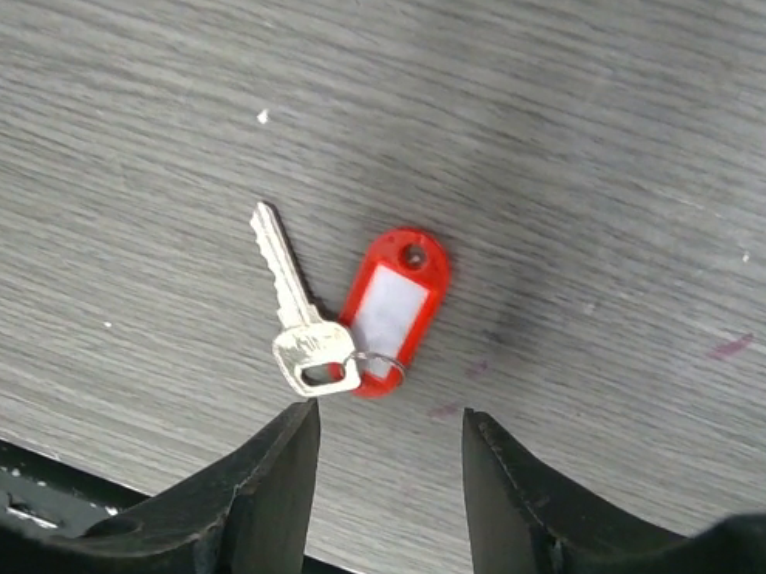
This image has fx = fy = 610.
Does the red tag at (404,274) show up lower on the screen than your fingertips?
no
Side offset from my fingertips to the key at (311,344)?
left: 0.8 inches
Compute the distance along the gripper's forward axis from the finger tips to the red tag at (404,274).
about 1.1 inches
